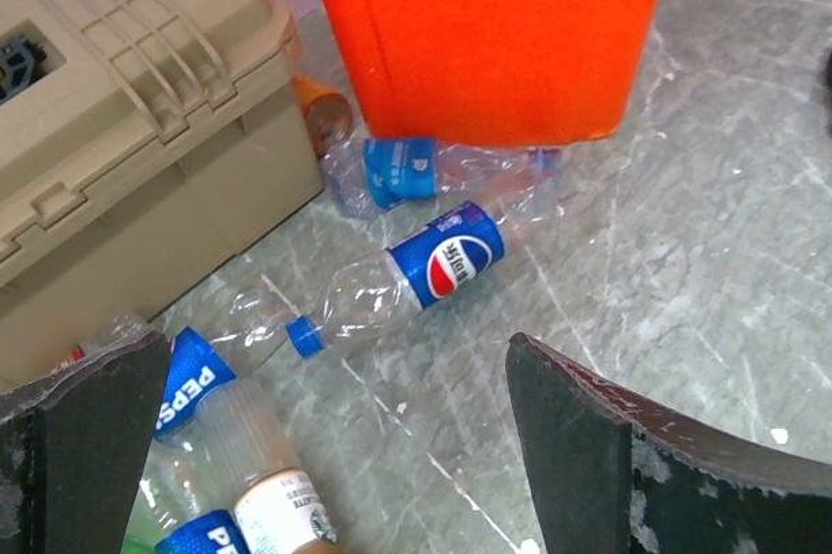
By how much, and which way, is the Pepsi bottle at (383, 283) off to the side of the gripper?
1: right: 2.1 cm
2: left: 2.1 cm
1
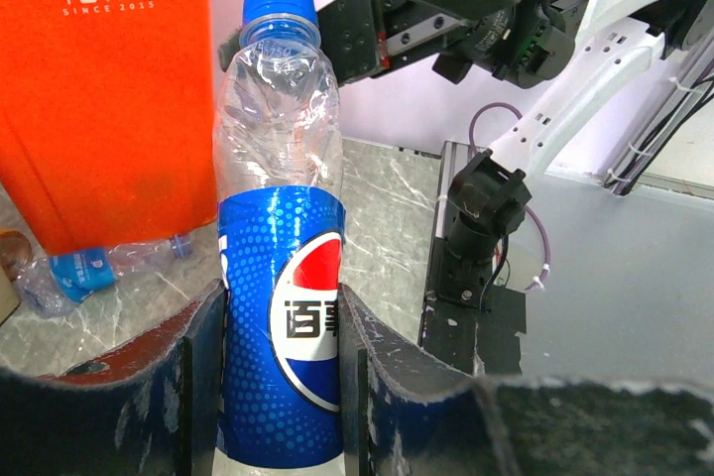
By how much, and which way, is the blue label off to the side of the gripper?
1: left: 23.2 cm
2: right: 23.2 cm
1
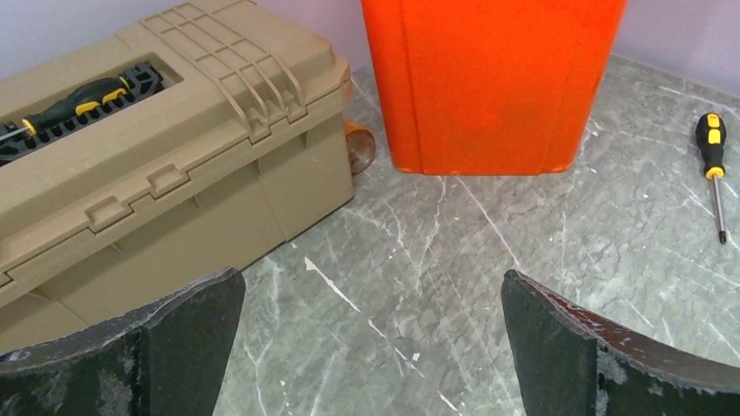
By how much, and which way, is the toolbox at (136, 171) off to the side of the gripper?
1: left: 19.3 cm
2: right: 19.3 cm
1
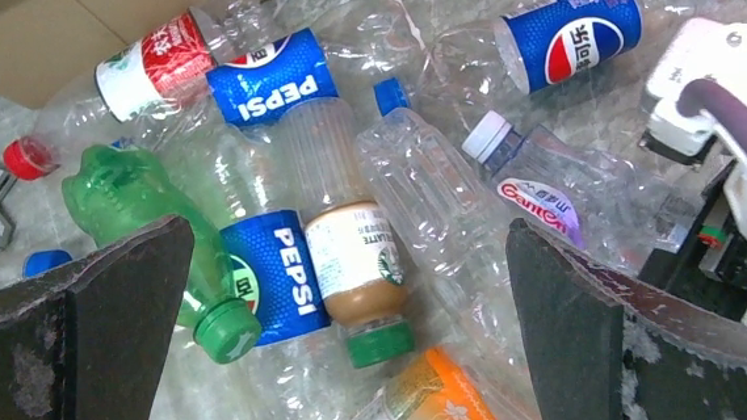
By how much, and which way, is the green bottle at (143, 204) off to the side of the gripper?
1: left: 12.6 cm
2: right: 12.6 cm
1
